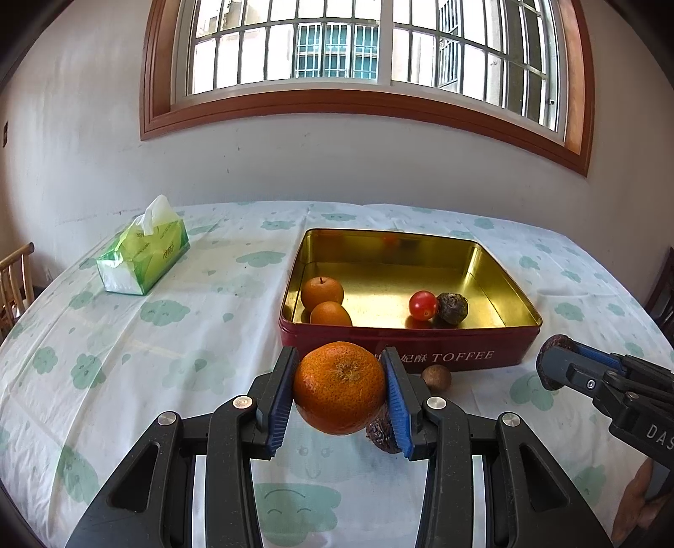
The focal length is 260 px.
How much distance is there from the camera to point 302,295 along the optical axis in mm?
250

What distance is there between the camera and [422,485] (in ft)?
0.404

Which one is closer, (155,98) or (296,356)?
(296,356)

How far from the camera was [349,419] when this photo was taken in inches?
3.61

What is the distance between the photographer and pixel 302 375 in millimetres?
99

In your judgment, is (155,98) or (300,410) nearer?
(300,410)

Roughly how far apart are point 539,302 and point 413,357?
0.827ft

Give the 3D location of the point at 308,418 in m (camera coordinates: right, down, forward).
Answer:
(-0.012, 0.055, 0.097)

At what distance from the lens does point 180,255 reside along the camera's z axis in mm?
346

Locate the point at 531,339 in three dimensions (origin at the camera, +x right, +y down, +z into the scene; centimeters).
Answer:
(17.8, 4.9, 18.6)

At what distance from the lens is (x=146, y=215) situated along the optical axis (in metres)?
0.268

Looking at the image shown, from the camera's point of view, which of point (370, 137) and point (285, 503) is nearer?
point (285, 503)

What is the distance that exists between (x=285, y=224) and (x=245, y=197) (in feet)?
1.087

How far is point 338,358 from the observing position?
102mm

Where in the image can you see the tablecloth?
[168,337]

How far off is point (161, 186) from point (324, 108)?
0.573 meters

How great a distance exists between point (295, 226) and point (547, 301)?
1.431ft

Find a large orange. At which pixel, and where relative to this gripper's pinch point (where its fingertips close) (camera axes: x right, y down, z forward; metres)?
[340,388], offset (0.001, 0.004, -0.038)

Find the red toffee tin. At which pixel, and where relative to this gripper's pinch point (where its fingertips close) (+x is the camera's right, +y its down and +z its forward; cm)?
[421, 337], offset (6.0, 0.3, 4.8)

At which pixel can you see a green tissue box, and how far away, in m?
(143, 253), 0.262 m

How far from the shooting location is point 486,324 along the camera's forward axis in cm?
25.4
